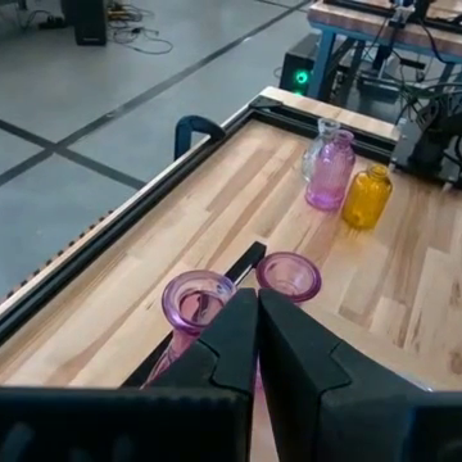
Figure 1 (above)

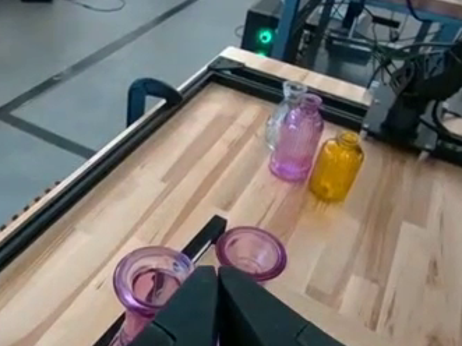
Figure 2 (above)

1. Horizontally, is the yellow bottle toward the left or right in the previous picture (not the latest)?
Right.
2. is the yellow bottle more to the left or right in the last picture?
Right.
